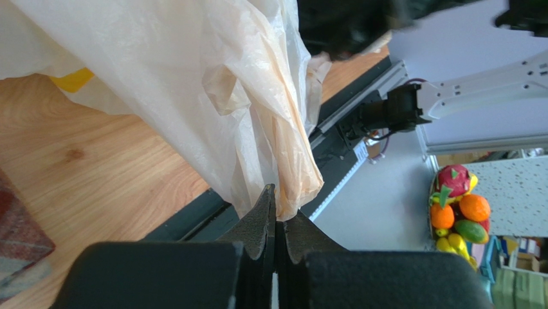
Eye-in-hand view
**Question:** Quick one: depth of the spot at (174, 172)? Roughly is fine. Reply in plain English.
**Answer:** 0.35 m.

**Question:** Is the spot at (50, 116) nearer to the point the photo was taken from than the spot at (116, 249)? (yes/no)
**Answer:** no

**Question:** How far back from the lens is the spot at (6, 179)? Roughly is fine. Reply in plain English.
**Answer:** Roughly 0.25 m from the viewpoint.

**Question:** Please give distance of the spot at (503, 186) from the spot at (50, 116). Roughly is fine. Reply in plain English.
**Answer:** It's about 2.66 m.

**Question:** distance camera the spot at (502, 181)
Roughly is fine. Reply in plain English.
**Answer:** 2.07 m, roughly.

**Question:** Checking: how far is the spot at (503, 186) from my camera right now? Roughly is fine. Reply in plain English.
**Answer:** I'd say 2.08 m.

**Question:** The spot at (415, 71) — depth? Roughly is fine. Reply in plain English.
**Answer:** Depth: 0.81 m.

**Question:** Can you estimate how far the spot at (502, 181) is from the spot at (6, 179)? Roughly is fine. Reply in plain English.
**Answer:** Close to 2.66 m.

